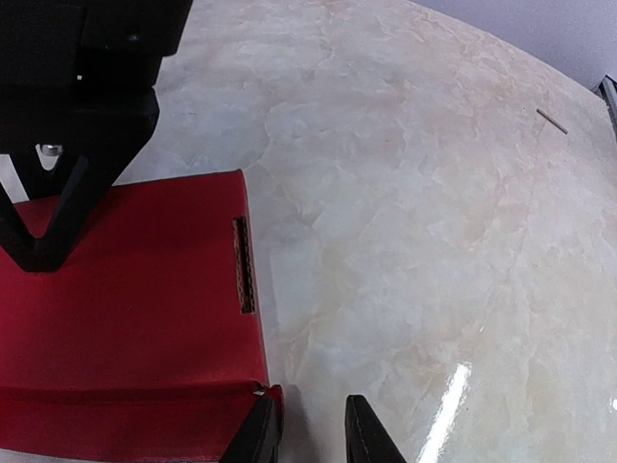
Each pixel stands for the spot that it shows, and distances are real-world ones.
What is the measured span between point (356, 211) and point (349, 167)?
2.6cm

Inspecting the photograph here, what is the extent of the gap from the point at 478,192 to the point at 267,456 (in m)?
0.158

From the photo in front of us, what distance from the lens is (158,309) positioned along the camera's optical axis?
0.330 feet

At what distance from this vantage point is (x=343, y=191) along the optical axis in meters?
0.163

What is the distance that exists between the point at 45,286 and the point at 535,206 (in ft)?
0.767

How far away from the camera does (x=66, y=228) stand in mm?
92

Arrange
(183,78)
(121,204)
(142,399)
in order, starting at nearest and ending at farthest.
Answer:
(142,399)
(121,204)
(183,78)

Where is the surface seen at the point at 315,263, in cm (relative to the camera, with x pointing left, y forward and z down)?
(-0.3, 14.3, 1.3)

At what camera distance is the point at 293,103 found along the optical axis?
0.634 ft

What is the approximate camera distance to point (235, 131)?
178mm

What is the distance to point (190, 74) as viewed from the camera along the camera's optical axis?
20.3 centimetres

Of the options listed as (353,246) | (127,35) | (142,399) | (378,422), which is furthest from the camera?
(353,246)

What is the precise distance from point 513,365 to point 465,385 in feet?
0.085

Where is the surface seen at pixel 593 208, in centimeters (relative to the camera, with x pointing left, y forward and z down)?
(-18.5, 17.7, -1.5)

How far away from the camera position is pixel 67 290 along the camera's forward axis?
0.326ft

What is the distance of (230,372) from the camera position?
0.310ft

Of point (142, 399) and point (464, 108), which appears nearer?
point (142, 399)

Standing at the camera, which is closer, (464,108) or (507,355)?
(507,355)

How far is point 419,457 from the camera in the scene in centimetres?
10.5

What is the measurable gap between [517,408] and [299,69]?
0.222 metres

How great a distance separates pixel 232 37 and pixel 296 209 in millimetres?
161

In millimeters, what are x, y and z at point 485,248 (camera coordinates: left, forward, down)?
(-84, 153, 8)

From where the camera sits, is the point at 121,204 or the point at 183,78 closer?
the point at 121,204
